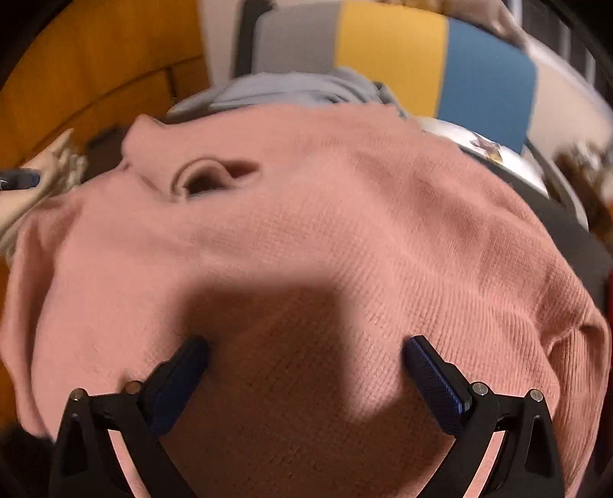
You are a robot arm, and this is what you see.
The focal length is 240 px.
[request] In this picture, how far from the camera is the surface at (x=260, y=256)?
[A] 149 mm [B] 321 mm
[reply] A
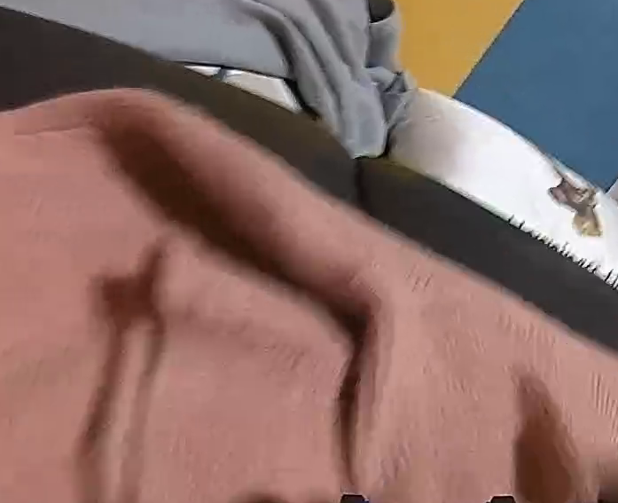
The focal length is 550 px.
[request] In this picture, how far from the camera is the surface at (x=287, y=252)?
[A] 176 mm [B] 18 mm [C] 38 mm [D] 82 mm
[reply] A
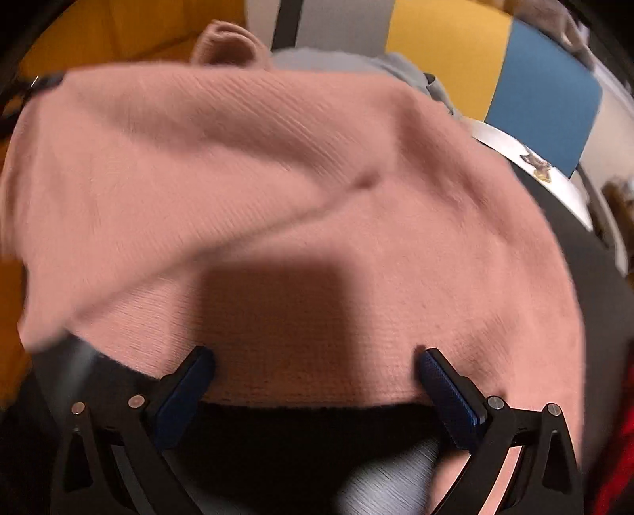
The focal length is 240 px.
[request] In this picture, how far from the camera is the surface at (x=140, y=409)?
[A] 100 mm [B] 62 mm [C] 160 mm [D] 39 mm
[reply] B
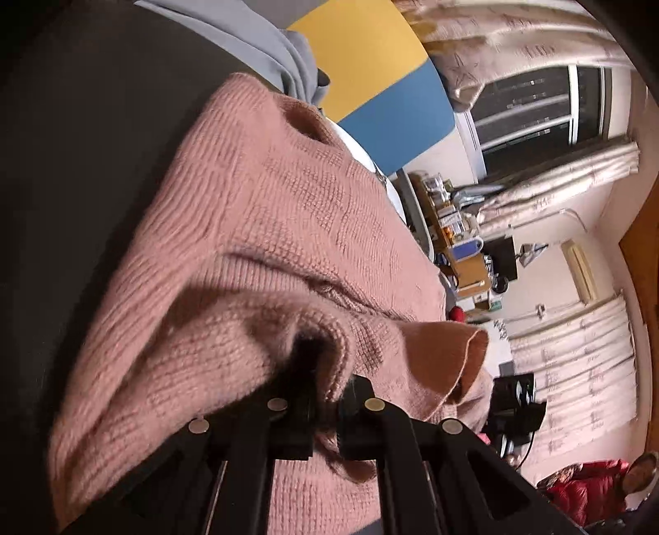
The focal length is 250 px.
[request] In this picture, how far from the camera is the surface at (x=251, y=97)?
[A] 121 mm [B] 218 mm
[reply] A
